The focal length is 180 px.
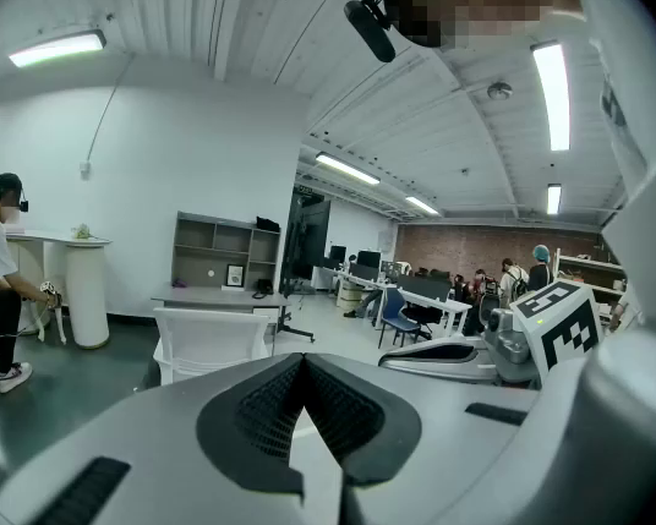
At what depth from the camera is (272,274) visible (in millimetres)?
1697

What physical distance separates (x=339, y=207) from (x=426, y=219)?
2.850 metres

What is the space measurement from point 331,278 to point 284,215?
150.38 inches

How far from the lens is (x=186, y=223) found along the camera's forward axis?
4.059 feet

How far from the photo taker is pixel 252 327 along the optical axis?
70.1 cm

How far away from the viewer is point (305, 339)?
231.0 centimetres

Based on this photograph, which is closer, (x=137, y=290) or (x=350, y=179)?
(x=137, y=290)

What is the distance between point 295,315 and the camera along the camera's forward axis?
3.089 m

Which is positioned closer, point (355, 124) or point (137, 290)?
point (137, 290)

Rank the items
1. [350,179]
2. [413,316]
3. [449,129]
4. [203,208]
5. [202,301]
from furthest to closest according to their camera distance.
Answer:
1. [350,179]
2. [413,316]
3. [449,129]
4. [203,208]
5. [202,301]

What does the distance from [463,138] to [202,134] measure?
3.072 m

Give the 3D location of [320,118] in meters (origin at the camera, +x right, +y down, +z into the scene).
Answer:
(-0.066, -1.946, 2.110)

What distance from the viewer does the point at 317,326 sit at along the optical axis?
111.73 inches

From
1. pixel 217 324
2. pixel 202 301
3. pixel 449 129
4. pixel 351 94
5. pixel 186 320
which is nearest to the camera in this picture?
pixel 186 320

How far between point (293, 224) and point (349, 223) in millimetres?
2716

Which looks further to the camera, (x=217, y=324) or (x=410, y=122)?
(x=410, y=122)

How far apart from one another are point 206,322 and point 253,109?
1902 millimetres

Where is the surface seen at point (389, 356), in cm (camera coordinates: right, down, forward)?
(6.1, 9.0, 16.5)

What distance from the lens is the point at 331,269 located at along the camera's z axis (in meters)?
4.491

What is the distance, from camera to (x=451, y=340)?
7.11 inches

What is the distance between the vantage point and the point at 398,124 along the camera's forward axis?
6.670ft

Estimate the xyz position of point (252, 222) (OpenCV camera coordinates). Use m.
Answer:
(-0.680, -0.371, 1.567)

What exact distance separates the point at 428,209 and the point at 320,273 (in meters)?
3.323
